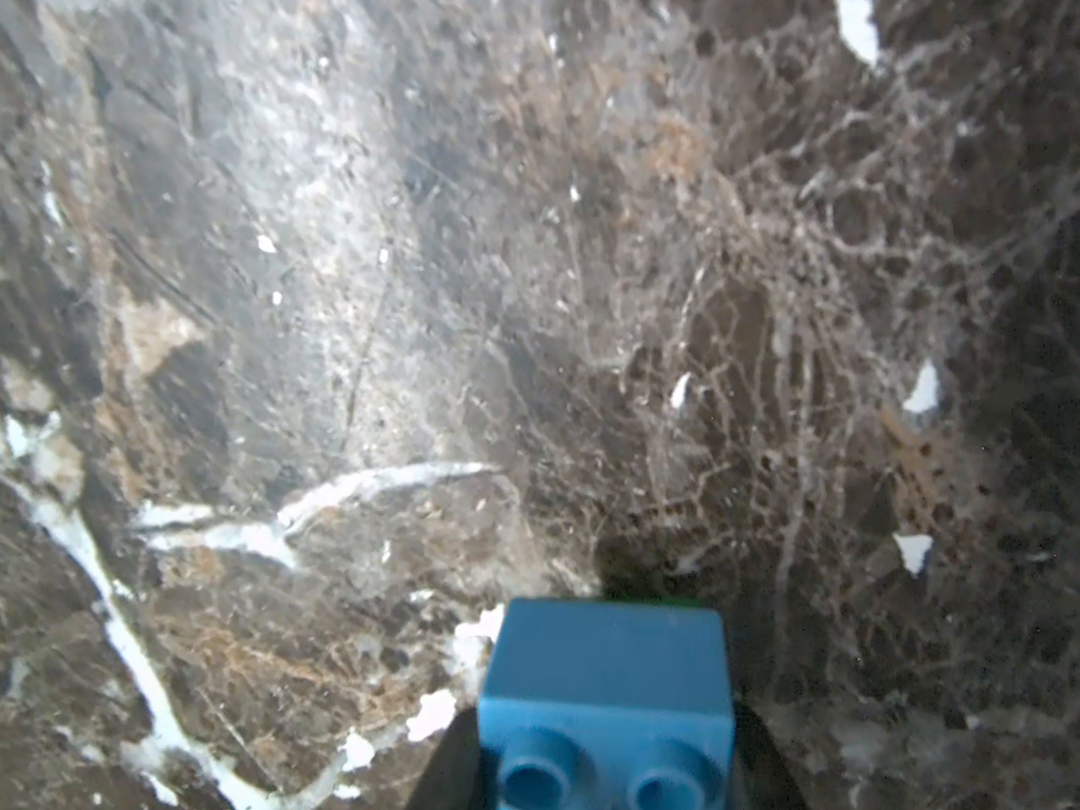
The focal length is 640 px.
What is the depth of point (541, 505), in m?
0.118
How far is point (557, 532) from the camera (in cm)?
12.0
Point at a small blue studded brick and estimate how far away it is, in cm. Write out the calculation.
Location: (605, 713)
Edge pixels: (484, 753), (729, 765)
Size in the image = √((729 - 484)² + (765 - 753)²) = 245 px
Physical size ≈ 3.1 cm
Distance = focal length × physical size / size in the image = 640 × 3.1 / 245 = 8.1 cm
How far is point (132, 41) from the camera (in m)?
0.100
